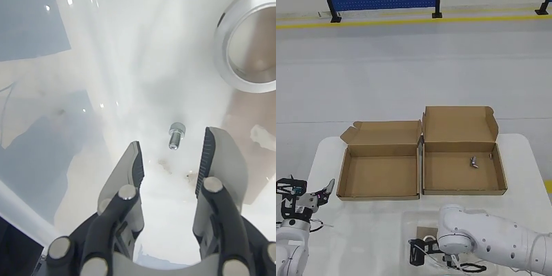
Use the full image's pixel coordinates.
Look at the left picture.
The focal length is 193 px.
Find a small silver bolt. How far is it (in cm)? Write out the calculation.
Position in the image: (174, 135)
Endpoints: (173, 149), (179, 122)
Apparent size = √((179 − 173)² + (149 − 122)²) = 28 px
Physical size ≈ 2.2 cm
Depth = focal length × physical size ÷ apparent size = 193 × 2.2 ÷ 28 = 15.2 cm
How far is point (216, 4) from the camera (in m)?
0.096
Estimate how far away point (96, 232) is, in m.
0.071
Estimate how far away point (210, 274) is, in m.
0.059
